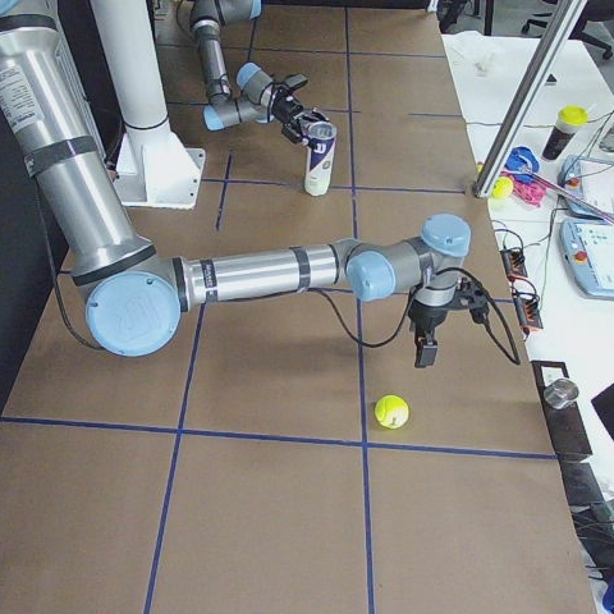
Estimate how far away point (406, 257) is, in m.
0.73
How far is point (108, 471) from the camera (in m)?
0.97
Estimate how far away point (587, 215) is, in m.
1.50
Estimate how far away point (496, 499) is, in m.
0.94
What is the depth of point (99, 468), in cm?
97.6
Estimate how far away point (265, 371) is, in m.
1.10
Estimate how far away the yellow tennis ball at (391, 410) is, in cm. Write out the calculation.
Physical size ≈ 6.8 cm
Opposite edges: (375, 405), (407, 416)
Size in the image = √((407 - 375)² + (416 - 405)²) = 34 px
Focal length ≈ 470 px
Depth = focal length · physical size / size in the image = 470 · 6.8 / 34 = 94.0 cm
